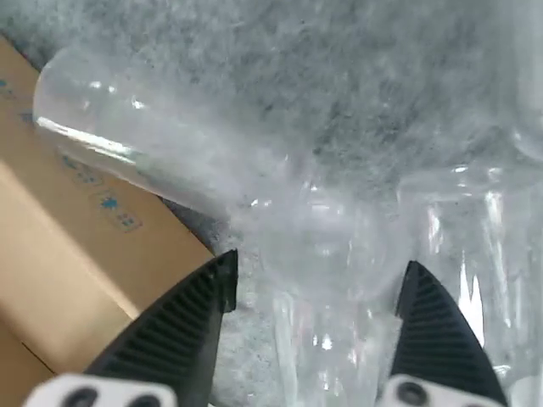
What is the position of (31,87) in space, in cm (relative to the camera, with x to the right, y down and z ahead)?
(-10.8, -5.1, 16.7)

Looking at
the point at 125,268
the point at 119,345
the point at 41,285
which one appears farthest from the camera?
the point at 41,285

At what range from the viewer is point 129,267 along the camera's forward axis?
0.454 ft

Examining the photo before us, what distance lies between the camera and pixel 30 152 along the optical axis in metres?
0.141

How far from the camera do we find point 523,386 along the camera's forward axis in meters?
0.156

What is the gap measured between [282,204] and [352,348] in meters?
0.074

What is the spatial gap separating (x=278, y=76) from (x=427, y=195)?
0.245 ft

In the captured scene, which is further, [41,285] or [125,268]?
[41,285]

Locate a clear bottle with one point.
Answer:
(327, 229)

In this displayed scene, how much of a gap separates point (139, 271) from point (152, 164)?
2.29 inches

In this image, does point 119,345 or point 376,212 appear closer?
point 119,345

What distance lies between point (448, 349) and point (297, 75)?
0.109 m

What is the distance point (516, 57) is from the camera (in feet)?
0.418

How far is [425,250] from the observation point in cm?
15.4

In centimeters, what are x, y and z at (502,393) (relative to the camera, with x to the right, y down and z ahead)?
(4.4, 3.7, 7.5)

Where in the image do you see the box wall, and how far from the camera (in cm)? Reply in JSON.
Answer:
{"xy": [127, 215], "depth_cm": 15.5}

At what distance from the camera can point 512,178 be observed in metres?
0.138

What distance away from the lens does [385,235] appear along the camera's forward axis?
15.7cm

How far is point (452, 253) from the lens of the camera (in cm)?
15.1
